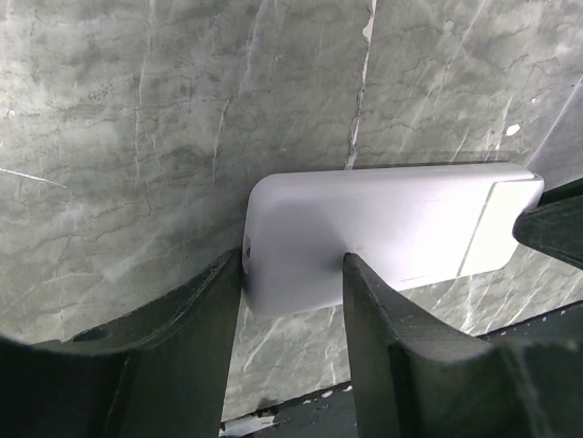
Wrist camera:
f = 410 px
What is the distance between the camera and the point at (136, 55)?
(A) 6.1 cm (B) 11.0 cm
B
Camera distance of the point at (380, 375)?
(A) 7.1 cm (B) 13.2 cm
A
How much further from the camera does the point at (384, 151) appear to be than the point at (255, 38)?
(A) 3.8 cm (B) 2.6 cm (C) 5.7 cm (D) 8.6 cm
A
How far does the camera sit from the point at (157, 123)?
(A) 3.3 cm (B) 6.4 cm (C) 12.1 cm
C
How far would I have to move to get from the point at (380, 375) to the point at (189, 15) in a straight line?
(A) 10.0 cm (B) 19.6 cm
A
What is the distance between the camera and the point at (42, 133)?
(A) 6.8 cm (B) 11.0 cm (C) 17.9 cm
B
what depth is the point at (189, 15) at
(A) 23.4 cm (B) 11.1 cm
B
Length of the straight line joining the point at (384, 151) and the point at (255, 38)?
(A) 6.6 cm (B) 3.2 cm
A
